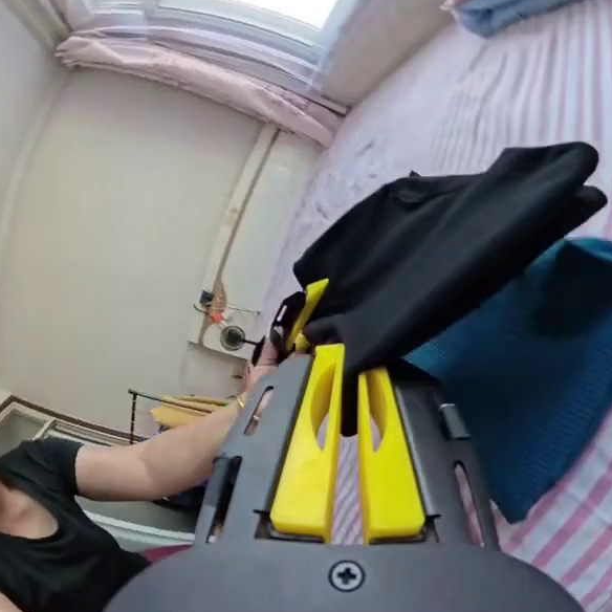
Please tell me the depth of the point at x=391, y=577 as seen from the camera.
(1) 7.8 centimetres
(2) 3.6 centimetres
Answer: 2
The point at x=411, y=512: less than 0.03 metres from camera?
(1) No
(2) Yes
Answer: 1
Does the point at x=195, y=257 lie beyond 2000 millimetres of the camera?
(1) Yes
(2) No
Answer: 1
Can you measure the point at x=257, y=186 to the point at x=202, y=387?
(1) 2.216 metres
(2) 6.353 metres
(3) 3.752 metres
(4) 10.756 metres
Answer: 1
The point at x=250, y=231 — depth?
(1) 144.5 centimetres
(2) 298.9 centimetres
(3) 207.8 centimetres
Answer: 2
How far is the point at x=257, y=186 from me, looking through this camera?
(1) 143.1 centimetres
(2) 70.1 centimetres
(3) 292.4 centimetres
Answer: 3
